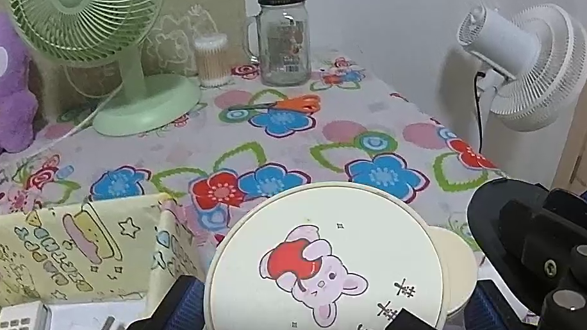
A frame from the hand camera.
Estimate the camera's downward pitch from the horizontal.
34 deg.
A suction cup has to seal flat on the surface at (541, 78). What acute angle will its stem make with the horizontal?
27 deg.
